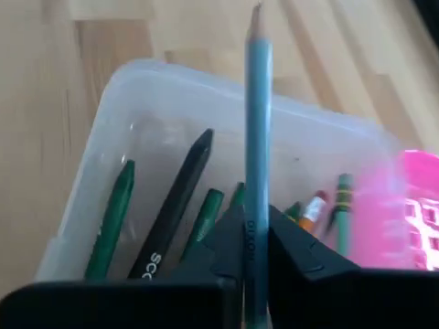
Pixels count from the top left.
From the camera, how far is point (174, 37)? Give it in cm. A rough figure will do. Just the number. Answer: 17
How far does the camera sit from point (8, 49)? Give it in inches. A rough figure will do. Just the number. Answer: 5
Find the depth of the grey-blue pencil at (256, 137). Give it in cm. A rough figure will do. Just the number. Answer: 7
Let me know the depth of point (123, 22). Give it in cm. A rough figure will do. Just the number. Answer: 16
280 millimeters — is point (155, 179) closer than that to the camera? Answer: Yes
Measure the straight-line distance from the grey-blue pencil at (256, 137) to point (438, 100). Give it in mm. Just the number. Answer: 224
